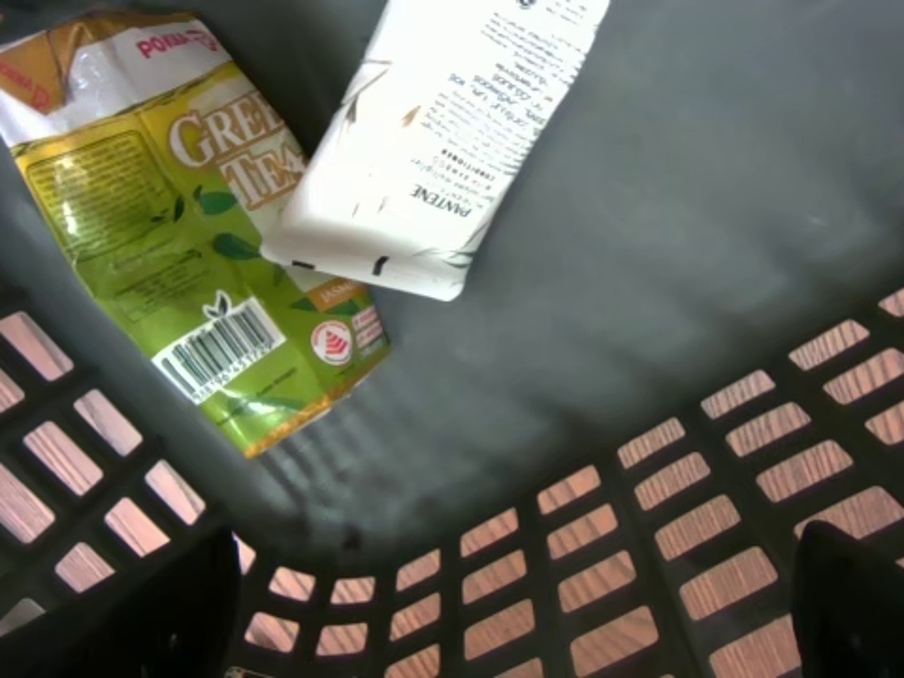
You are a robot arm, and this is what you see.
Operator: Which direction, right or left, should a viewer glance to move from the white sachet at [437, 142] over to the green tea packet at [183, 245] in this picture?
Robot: left
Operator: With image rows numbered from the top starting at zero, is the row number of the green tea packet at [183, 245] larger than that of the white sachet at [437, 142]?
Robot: yes
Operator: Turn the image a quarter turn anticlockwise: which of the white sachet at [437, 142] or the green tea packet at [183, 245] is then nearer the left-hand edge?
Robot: the white sachet
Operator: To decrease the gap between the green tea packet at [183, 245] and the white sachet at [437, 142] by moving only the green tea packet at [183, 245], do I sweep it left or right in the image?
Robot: right
